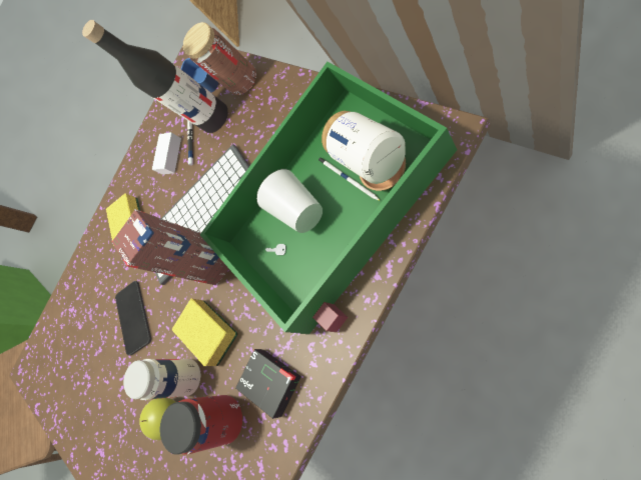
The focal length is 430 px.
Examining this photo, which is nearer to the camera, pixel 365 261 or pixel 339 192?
pixel 365 261

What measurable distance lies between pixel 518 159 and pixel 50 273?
8.130 feet

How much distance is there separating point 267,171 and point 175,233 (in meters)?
0.20

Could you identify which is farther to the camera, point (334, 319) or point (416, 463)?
point (416, 463)

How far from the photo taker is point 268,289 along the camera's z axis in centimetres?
74.8

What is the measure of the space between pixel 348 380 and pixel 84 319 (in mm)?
674

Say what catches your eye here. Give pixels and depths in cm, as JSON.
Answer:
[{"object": "jar", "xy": [200, 424], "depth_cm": 64.8}, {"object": "box", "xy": [167, 249], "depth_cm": 69.2}, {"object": "bottle", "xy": [162, 80], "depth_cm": 78.5}]

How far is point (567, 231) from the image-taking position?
4.176 feet

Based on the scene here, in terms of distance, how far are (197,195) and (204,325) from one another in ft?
0.91

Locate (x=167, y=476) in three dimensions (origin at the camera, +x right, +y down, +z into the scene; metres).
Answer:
(-0.277, 0.430, 0.779)

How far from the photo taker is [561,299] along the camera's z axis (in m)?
1.24

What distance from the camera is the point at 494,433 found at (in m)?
1.24

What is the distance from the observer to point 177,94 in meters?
0.82

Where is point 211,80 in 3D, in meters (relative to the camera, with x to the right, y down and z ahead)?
(-0.241, -0.354, 0.953)

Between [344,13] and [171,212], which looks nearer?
[171,212]

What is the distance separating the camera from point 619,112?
1283 millimetres

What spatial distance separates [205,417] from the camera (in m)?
0.66

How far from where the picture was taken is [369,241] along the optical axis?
2.150ft
